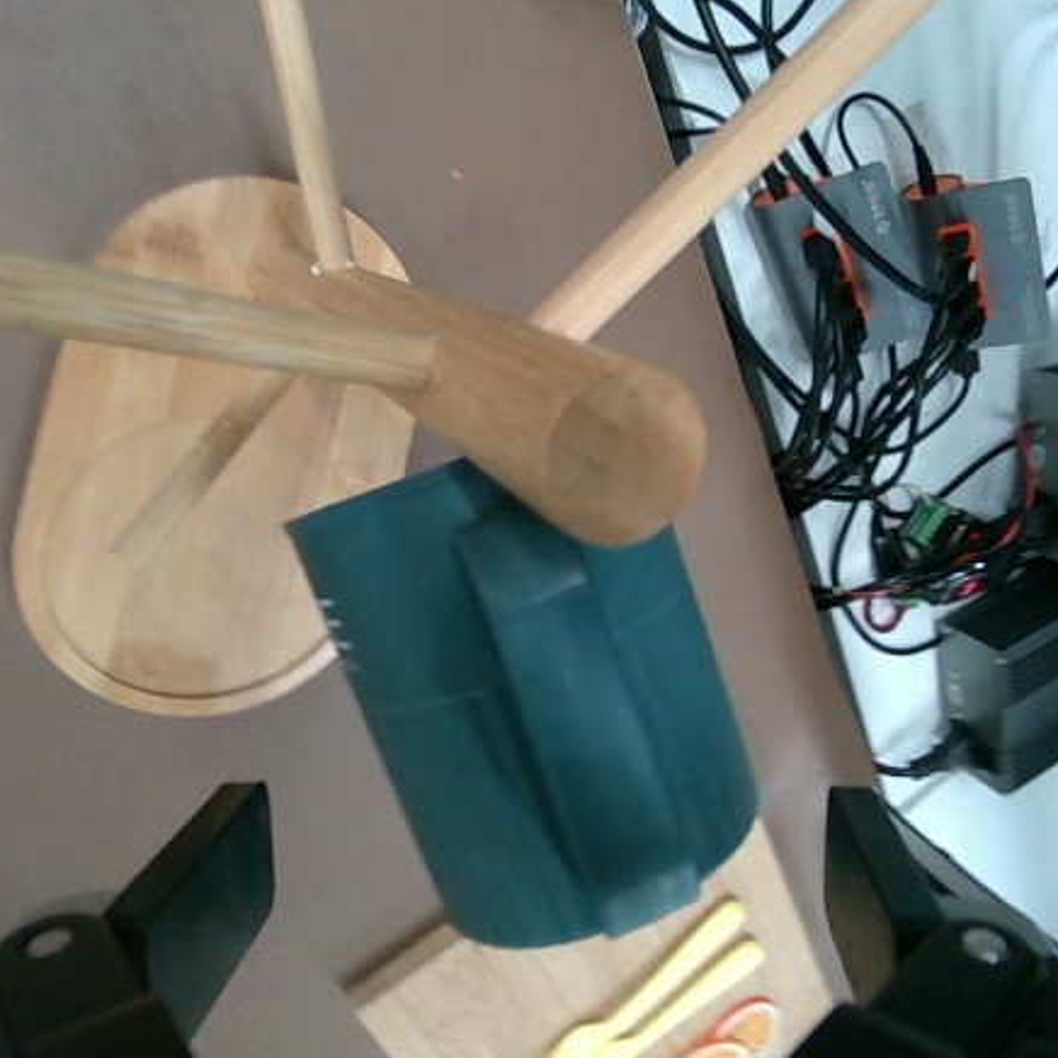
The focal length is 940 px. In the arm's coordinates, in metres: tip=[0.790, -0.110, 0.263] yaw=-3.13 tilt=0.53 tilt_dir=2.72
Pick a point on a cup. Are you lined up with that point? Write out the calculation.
Cup: at (532, 668)
Where the gripper would land: (538, 829)
Offset right in the image ≈ -0.002 m
Offset up in the image ≈ 0.036 m
Image right, in the arm's axes = (cos(yaw), sin(yaw)) = (cos(-3.13), sin(-3.13)) = (-1.000, -0.012)
Image up, in the arm's axes = (-sin(yaw), cos(yaw)) = (0.012, -1.000)
Move = offset right × image right + offset up × image up = -0.002 × (-1.000, -0.012) + 0.036 × (0.012, -1.000) = (0.002, -0.036) m
Target = tip + move = (0.790, -0.110) + (0.002, -0.036) = (0.792, -0.146) m
Distance to move = √(0.002² + (-0.036)²) = 0.036 m
Lined up (within 0.02 m)? 0.036 ≥ 0.02, so no
